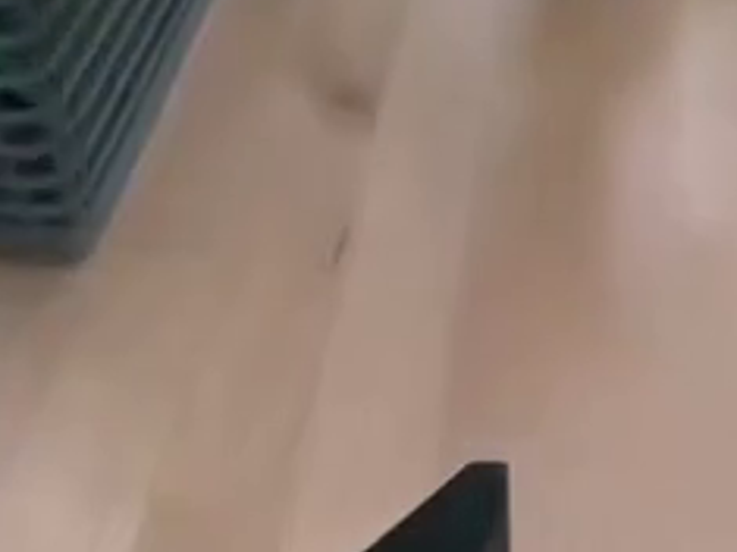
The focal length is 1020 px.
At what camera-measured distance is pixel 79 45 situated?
377 mm

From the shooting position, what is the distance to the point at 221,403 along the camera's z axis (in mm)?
376

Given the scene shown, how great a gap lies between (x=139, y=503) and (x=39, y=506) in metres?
0.031

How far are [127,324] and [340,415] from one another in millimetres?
89

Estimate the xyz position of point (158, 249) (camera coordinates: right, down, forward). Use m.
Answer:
(-0.081, -0.010, 0.424)

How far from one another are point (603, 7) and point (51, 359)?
13.28 inches

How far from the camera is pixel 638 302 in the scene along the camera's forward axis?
1.344 ft

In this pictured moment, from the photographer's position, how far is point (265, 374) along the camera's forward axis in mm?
384

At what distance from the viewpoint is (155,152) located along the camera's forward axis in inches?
18.13

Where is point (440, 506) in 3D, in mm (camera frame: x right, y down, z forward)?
(7, 21, 89)

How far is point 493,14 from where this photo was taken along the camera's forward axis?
537mm

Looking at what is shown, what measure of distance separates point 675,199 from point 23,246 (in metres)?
0.274

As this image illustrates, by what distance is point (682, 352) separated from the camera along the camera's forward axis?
1.288ft

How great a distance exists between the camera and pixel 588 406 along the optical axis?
375mm

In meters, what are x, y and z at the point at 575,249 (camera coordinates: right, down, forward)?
(0.090, -0.011, 0.429)

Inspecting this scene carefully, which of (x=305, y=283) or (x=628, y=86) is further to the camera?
(x=628, y=86)

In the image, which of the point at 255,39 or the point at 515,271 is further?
the point at 255,39

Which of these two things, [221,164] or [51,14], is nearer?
[51,14]

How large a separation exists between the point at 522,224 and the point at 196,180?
0.139 meters

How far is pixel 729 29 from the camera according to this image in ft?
1.768

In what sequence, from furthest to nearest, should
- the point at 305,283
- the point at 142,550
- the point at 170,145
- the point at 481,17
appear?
the point at 481,17 → the point at 170,145 → the point at 305,283 → the point at 142,550

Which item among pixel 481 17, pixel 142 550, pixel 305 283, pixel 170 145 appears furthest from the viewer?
pixel 481 17
